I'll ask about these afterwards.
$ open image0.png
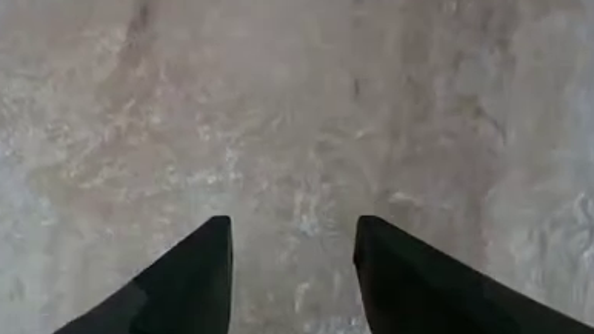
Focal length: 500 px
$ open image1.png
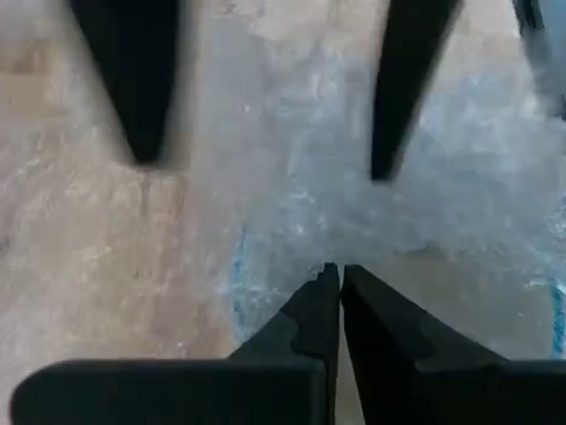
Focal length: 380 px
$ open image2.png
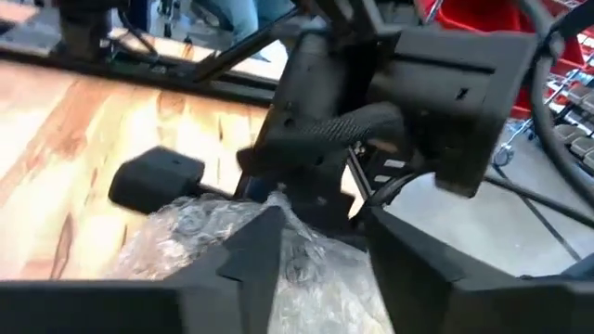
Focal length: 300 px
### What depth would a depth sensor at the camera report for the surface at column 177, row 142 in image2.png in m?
~0.337 m.

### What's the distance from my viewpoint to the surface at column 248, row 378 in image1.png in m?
~0.034 m.

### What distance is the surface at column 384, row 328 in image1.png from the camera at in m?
~0.067 m.

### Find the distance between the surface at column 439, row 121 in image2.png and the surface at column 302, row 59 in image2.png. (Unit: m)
~0.075 m.

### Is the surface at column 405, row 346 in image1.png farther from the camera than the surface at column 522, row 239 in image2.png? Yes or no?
No.

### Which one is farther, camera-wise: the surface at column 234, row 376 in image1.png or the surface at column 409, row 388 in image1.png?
The surface at column 409, row 388 in image1.png.

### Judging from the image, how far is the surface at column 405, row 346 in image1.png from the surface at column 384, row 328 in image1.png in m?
~0.007 m.

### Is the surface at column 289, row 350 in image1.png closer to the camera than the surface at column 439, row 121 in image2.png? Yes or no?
Yes.

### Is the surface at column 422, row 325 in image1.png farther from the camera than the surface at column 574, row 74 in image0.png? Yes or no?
No.

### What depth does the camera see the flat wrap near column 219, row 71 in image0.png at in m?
~0.143 m.

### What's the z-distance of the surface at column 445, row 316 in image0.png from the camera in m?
~0.071 m.

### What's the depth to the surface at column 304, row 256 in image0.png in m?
~0.133 m.

